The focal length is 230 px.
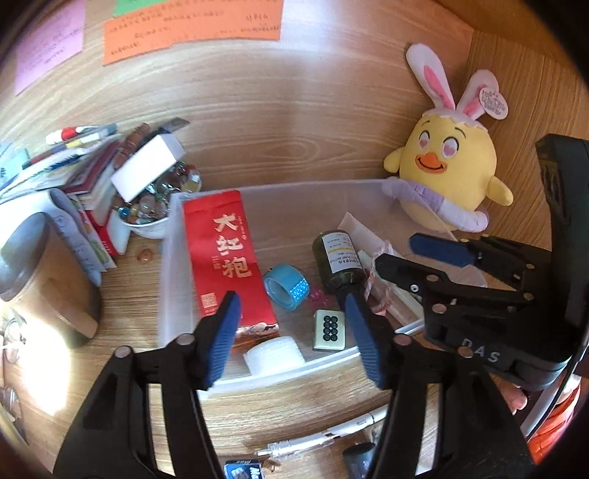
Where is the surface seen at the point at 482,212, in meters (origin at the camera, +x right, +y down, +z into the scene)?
(0.253, -0.034, 0.225)

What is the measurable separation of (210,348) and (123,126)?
0.917 feet

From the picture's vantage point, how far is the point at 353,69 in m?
0.224

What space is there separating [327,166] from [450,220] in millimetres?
194

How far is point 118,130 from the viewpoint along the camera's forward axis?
194 millimetres

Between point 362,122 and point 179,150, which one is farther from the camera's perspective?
point 362,122

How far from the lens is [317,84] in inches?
9.21

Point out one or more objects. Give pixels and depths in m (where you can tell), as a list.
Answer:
- clear plastic bin (168, 265)
- red tea packet (225, 258): 0.179 m
- desk (122, 295): 0.185 m

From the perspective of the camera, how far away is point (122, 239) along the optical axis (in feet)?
0.693

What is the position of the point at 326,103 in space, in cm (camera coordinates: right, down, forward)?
(4.2, -17.6, 25.6)

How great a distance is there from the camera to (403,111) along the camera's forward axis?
0.283 metres

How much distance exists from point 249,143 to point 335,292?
21.0 centimetres

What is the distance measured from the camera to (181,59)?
0.166 meters

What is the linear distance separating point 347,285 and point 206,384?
148 millimetres

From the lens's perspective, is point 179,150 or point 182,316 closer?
point 182,316

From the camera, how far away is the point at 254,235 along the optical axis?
240 mm

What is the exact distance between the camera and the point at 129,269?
0.682 ft

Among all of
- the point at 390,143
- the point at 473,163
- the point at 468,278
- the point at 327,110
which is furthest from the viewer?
the point at 390,143
